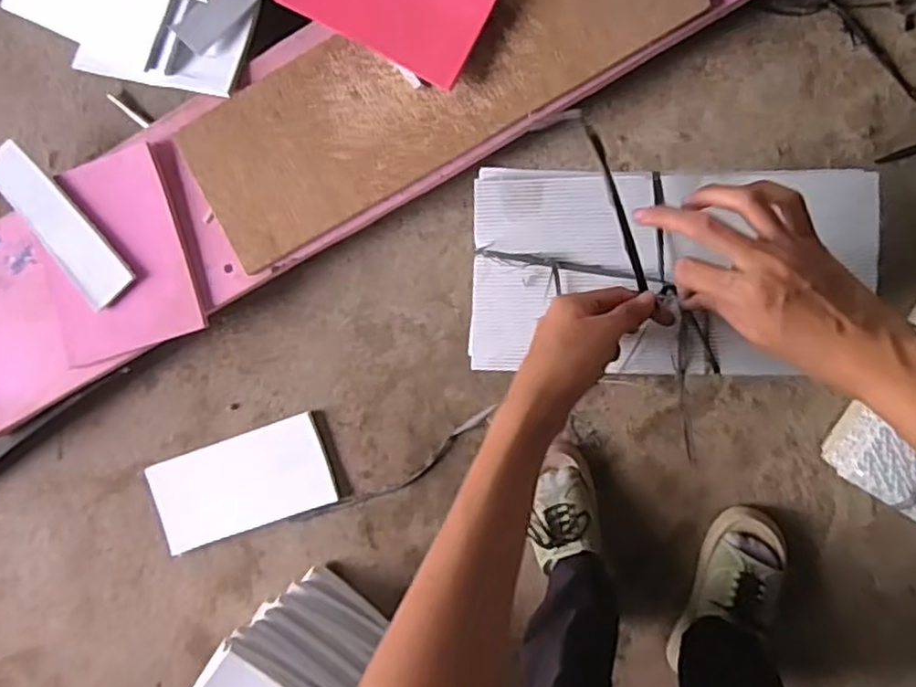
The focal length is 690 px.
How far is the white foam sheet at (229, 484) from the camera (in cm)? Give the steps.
Endpoints: (157, 512), (328, 455)
True size ≈ 26.6 cm
Apparent size = √((328 - 157)² + (512 - 455)²) = 180 px
Distance from the camera = focal length · true size / apparent size = 690 · 26.6 / 180 = 102.0 cm
